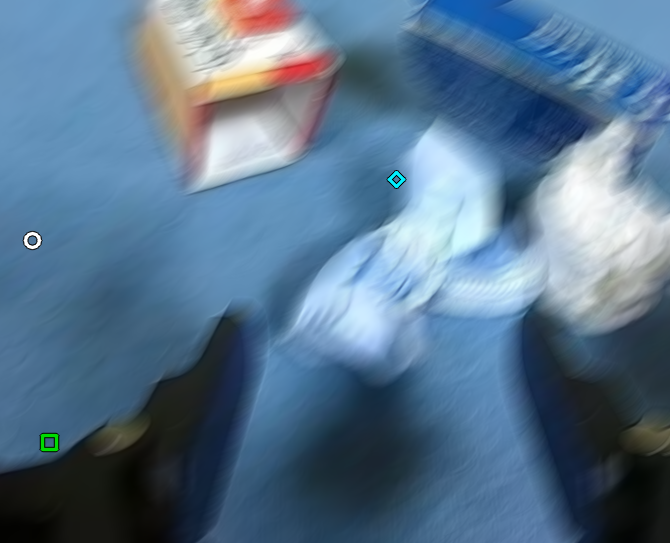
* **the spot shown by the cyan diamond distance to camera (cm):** 21
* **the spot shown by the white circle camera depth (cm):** 18
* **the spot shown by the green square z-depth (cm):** 14
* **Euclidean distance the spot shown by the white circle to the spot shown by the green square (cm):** 7
